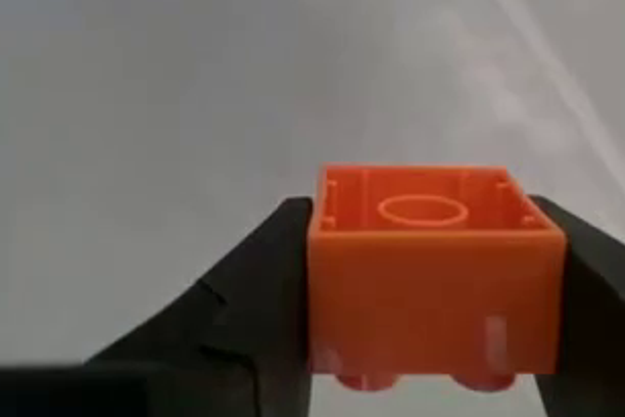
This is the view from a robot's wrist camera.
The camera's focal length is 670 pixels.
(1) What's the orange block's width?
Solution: about 3.2 cm
